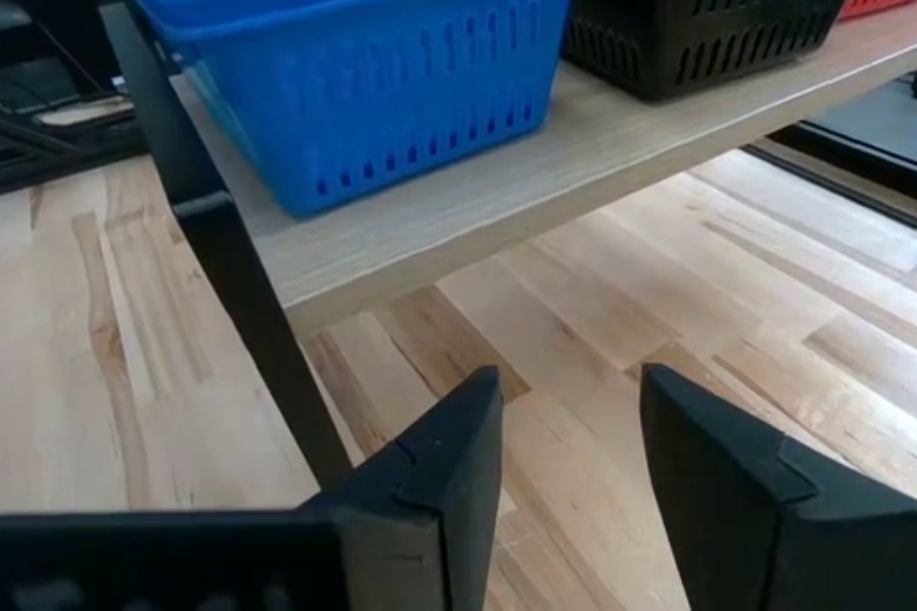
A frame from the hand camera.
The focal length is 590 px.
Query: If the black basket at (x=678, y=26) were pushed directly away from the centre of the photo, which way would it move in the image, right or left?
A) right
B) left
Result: A
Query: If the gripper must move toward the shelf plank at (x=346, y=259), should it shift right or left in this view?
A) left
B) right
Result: A
